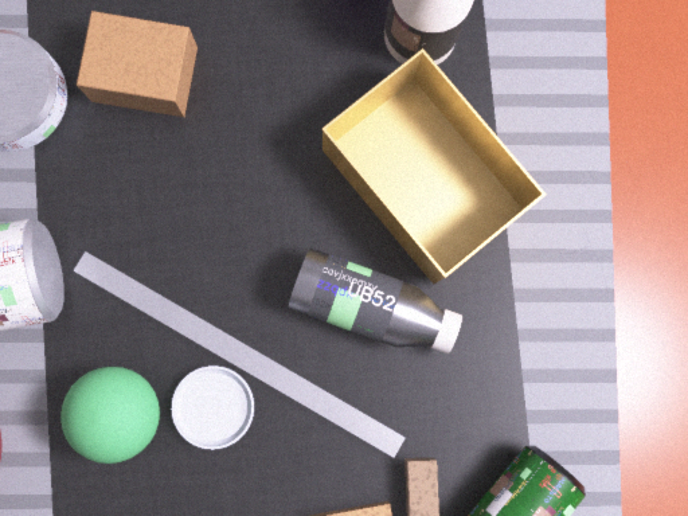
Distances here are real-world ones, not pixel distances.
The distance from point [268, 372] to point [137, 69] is 23.9 cm.
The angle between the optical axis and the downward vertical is 6 deg.
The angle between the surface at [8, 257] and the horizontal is 11 deg.
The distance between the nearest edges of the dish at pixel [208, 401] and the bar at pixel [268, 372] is 0.5 cm.
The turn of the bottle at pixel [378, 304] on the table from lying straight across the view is 20 deg.
